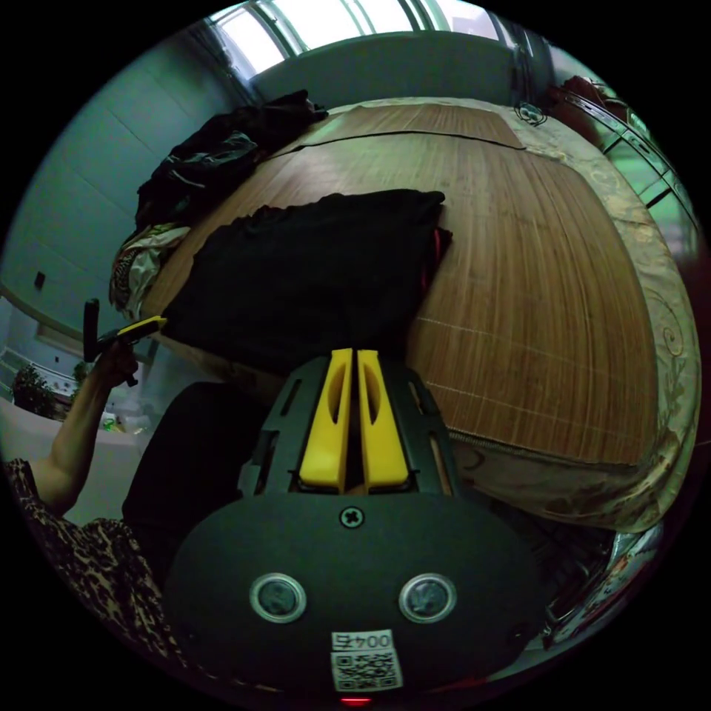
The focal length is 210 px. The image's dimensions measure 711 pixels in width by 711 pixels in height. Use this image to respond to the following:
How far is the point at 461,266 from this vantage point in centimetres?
21.2

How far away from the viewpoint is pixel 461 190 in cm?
24.8

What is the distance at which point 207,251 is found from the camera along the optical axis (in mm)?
363

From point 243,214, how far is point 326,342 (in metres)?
0.487

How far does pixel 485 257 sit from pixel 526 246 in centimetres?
7.6

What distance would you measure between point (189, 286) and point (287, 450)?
0.481 meters

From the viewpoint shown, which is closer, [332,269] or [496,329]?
[496,329]

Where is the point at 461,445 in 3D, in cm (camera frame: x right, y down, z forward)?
(9.6, 7.8, 16.7)

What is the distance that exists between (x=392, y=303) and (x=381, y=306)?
1.1cm

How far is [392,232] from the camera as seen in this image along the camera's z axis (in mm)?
233

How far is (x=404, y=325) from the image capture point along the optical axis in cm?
19.8

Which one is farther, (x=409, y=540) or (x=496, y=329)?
(x=496, y=329)

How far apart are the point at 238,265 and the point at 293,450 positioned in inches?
14.24

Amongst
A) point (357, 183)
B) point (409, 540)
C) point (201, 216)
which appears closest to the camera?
point (409, 540)

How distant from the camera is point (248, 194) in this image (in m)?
0.449

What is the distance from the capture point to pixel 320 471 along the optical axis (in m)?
0.060

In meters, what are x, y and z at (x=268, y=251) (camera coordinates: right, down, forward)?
(-0.147, -0.180, 0.294)

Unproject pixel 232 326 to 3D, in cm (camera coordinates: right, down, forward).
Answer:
(-17.9, -4.9, 26.2)

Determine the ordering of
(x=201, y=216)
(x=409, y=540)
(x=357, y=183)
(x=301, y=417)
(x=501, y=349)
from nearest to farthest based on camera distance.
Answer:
(x=409, y=540) < (x=301, y=417) < (x=501, y=349) < (x=357, y=183) < (x=201, y=216)

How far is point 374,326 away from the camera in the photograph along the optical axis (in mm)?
201

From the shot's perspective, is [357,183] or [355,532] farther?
[357,183]

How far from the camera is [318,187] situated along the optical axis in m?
0.346

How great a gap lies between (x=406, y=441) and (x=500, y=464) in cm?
17.0
